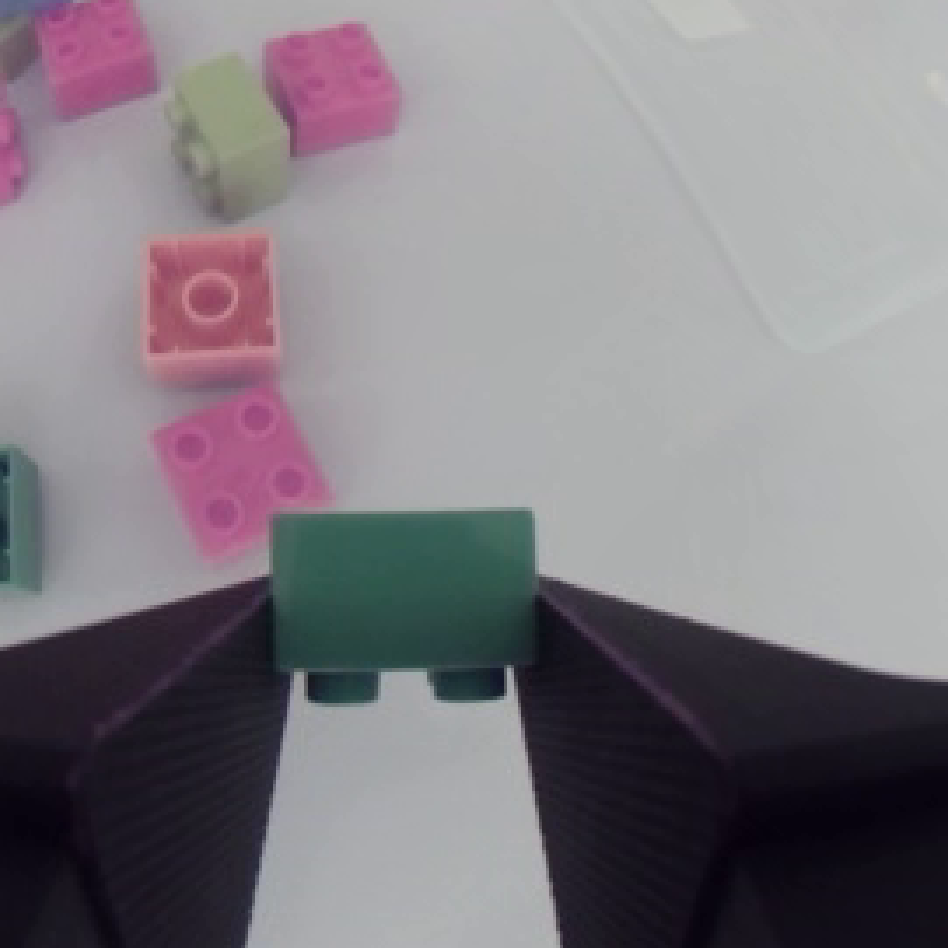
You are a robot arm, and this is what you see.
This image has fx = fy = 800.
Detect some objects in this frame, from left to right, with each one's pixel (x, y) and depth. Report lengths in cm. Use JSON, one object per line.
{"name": "pink toy brick", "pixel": [208, 316], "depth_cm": 18.6}
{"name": "pink toy brick", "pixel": [229, 467], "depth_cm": 16.8}
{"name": "pink toy brick", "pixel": [334, 89], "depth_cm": 20.6}

